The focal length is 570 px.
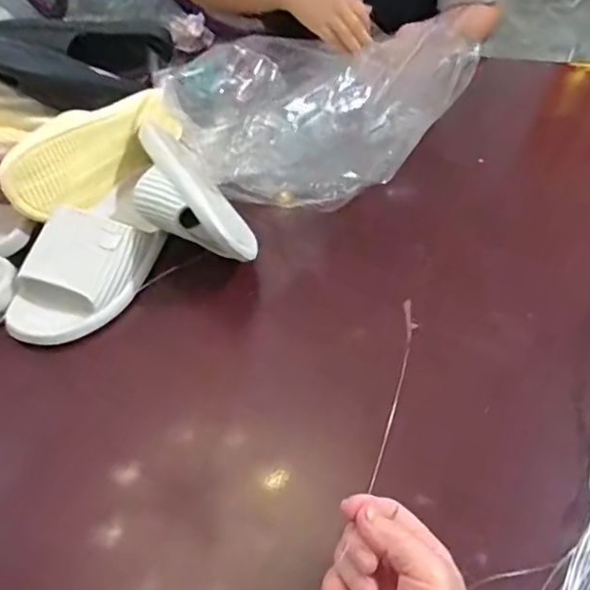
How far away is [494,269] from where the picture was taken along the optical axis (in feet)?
2.100

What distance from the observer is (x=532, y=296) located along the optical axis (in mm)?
606

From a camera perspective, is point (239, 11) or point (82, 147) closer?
point (82, 147)

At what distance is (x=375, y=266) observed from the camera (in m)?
0.634

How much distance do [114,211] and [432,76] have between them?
17.03 inches

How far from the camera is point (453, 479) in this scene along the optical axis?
47.5 centimetres

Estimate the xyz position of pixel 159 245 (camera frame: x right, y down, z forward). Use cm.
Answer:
(-15.1, -5.5, 63.6)

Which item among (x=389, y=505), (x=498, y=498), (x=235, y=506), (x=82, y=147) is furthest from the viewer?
(x=82, y=147)

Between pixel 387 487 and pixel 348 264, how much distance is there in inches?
9.97

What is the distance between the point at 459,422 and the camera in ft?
1.684

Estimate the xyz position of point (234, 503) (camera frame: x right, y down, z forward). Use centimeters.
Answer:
(-6.3, 21.6, 59.3)

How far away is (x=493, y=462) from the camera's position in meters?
0.484

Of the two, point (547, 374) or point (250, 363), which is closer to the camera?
point (547, 374)

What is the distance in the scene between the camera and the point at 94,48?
82.9cm

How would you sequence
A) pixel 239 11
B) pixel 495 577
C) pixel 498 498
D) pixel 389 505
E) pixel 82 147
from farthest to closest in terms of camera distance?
1. pixel 239 11
2. pixel 82 147
3. pixel 498 498
4. pixel 495 577
5. pixel 389 505

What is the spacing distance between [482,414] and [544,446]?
0.056m

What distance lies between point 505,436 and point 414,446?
80mm

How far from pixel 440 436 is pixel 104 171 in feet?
1.593

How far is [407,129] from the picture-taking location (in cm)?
71.7

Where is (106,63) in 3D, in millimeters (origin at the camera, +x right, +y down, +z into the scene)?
(-276, -339, 837)

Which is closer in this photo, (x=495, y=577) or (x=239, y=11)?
(x=495, y=577)

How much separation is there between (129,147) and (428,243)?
1.252 feet

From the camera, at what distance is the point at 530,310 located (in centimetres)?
59.3
